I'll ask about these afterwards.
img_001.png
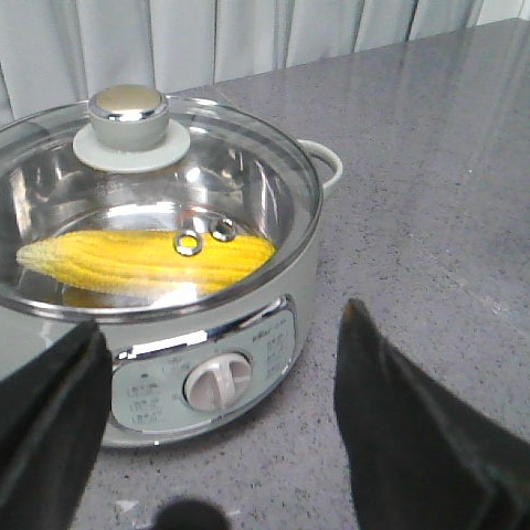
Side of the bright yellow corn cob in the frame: left.
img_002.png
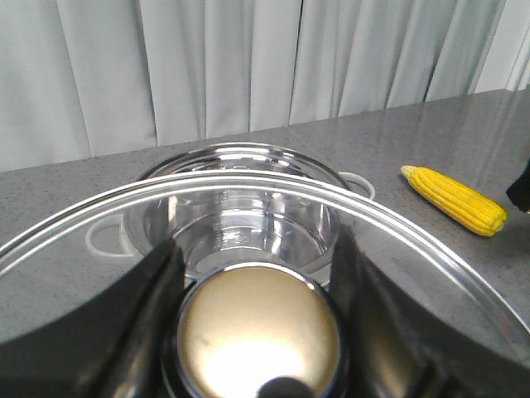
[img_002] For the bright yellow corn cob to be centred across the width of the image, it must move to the left.
